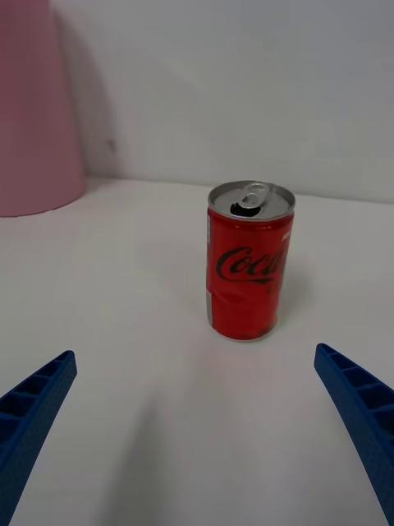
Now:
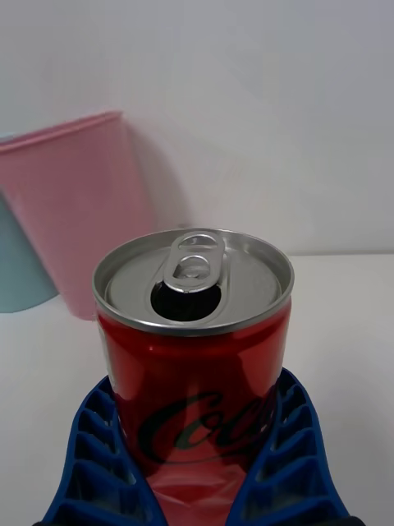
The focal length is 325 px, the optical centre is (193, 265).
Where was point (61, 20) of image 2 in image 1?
out of view
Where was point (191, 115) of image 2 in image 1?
[125, 17]
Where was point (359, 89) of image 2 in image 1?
[283, 21]
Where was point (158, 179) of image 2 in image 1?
[87, 85]
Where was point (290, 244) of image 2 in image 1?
[208, 173]
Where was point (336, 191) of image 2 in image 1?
[253, 123]
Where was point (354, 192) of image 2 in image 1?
[268, 127]
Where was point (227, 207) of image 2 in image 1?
[153, 126]
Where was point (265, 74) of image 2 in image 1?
out of view
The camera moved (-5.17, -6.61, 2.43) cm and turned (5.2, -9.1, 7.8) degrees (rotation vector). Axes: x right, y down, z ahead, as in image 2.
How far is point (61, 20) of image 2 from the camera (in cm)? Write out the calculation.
In image 1: out of view, so can't triangulate
Estimated depth ≈ 37.2 cm
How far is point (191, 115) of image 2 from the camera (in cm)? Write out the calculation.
In image 1: (125, 17)
Lens distortion: too large to triangulate
Estimated depth ≈ 38.3 cm
